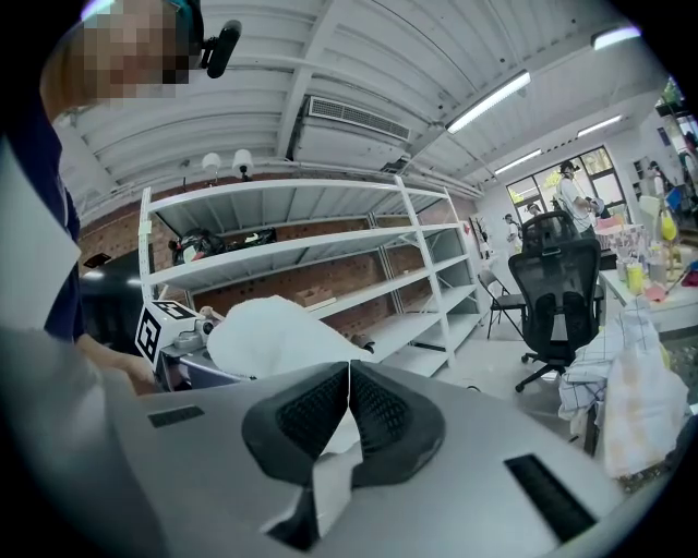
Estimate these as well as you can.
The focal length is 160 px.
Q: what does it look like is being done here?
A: someone seems to be handling a piece of white material with the grippers, though the exact goal isn't clear.
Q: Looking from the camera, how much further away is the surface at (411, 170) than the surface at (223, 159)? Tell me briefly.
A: The surface at (411, 170) is 0.97 m farther back.
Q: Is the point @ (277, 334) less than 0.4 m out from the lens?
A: Yes.
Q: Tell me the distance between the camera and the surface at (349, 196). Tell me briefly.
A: 1.38 m, roughly.
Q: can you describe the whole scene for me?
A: it's a fisheye view from a gripper in a bright workshop-like room with a white ceiling and a brick wall. mostly empty white metal shelves stand in the middle, with a person close by on the left. on the right there's a black mesh office chair, a cluttered table with cloths hanging off it, and a few people in the background.
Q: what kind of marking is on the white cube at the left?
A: it has a bold black and white square pattern, like a fiducial marker.
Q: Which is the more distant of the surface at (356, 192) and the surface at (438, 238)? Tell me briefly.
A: Farther: the surface at (438, 238)
